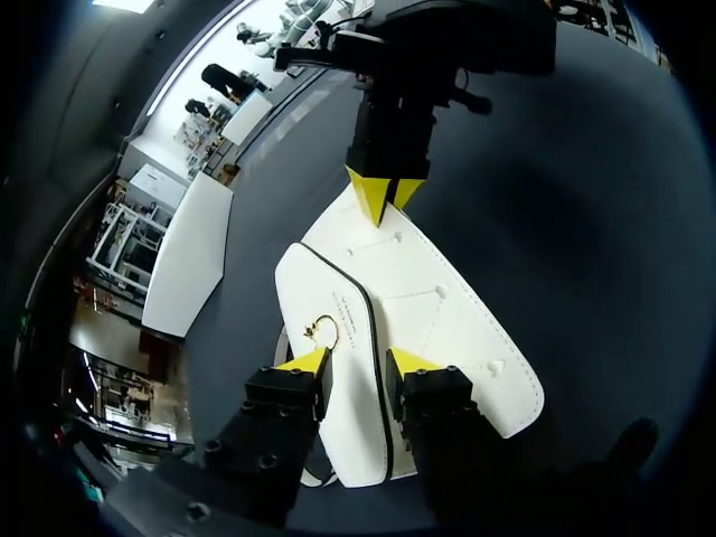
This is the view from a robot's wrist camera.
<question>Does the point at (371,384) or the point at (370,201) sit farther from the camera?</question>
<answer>The point at (370,201)</answer>
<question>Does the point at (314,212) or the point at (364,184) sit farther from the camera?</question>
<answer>The point at (314,212)</answer>
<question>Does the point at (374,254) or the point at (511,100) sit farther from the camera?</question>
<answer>The point at (511,100)</answer>
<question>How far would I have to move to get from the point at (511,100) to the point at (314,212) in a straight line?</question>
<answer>Around 12.0in</answer>
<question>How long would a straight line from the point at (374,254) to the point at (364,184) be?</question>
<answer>Around 1.8in</answer>
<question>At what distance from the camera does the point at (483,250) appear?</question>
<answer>Around 6.4in</answer>
